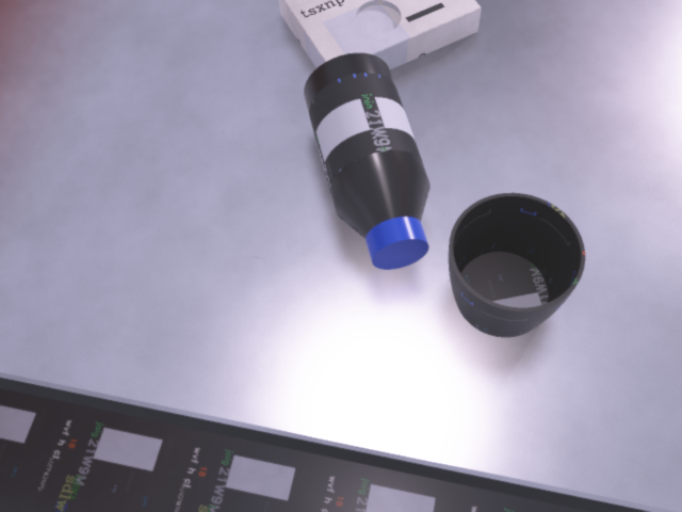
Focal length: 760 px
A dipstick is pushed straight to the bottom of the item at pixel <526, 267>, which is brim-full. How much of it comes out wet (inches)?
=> 1.8 inches.
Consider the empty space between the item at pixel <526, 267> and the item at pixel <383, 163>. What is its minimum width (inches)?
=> 0.4 inches.
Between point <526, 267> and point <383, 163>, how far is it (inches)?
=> 3.8 inches.
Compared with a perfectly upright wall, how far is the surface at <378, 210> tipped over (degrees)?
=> 53°.
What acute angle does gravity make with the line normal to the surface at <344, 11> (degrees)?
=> 0°.
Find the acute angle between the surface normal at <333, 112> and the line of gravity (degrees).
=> 36°.
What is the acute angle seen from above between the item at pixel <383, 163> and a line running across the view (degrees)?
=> 77°.
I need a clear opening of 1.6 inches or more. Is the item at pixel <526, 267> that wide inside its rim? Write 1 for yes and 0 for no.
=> 1
